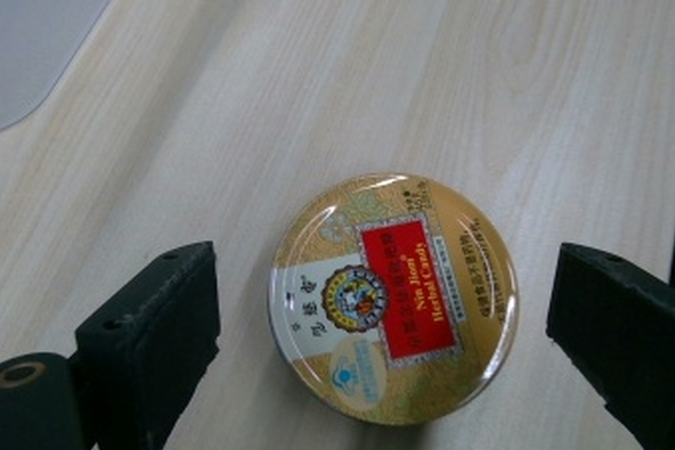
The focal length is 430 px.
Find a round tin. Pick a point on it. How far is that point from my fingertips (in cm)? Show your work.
Where the fingertips would meet: at (383, 267), depth ≈ 11.4 cm
Round tin: at (393, 311), depth ≈ 11.8 cm
Ahead = object depth − fingertip depth = 11.8 − 11.4 = 0.4 cm
Right of the fingertips ≈ 0.3 cm
Down from the fingertips ≈ 1.2 cm
Total distance = √(ahead² + right² + down²) = √(0.4² + 0.3² + 1.2²) = 1.3 cm
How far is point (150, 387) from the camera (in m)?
0.067
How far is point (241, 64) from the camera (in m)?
0.163
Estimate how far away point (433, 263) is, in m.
0.122
